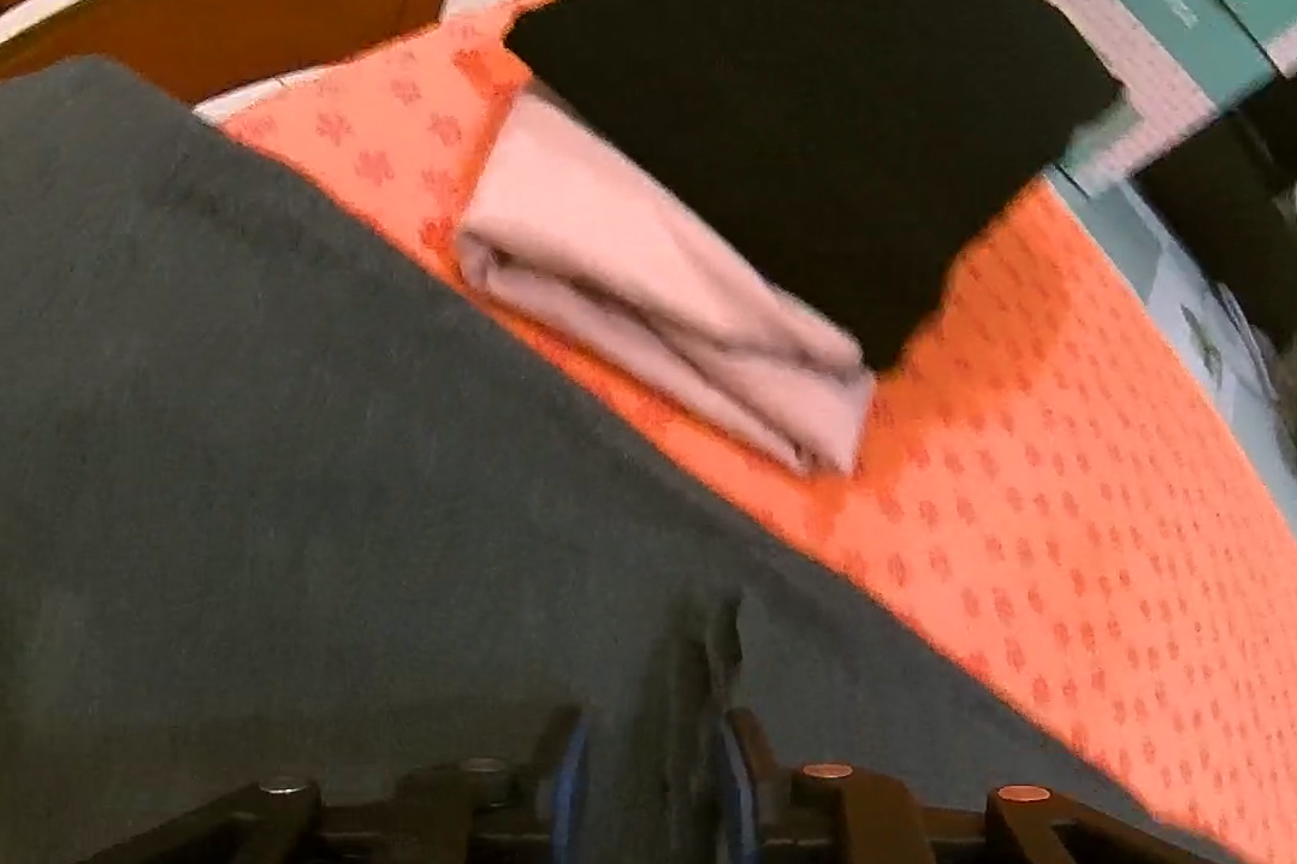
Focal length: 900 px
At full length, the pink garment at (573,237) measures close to 0.136 meters.
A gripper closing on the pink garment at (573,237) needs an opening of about 0.046 meters.
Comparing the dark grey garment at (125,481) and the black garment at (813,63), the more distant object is the black garment.
